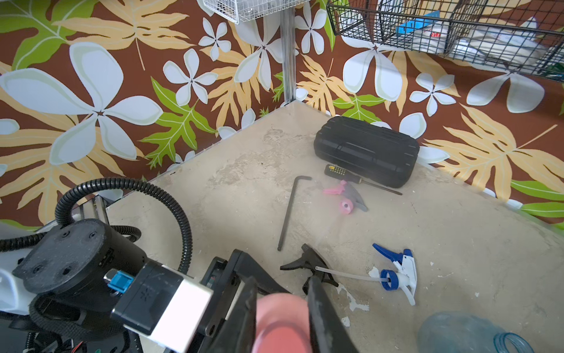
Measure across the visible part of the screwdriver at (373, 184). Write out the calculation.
Real size ≈ 19.5 cm
Edge pixels: (325, 168), (402, 194)
Size in pixels = √((402 − 325)² + (194 − 168)²) = 81 px
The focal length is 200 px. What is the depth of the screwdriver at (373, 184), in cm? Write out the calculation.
Depth = focal length × real size ÷ size in pixels = 200 × 19.5 ÷ 81 = 48.1 cm
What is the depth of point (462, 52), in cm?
29.5
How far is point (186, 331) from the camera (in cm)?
11.5
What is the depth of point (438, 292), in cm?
34.9
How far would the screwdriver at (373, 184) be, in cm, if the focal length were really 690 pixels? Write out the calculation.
Depth = focal length × real size ÷ size in pixels = 690 × 19.5 ÷ 81 = 166.1 cm
